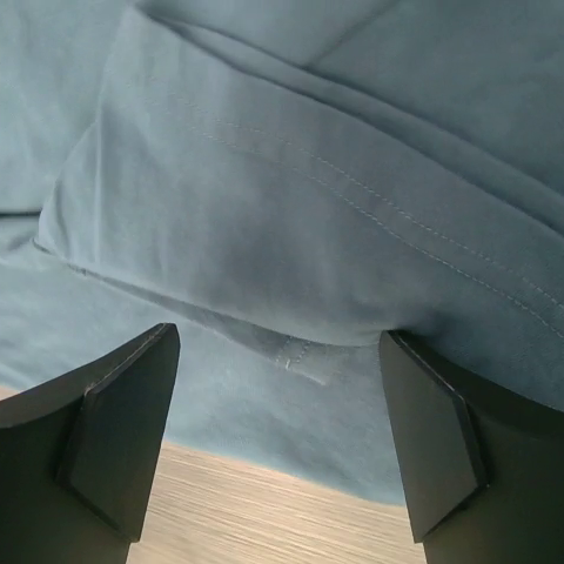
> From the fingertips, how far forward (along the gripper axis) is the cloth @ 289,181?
Roughly 3.3 cm ahead of the tips.
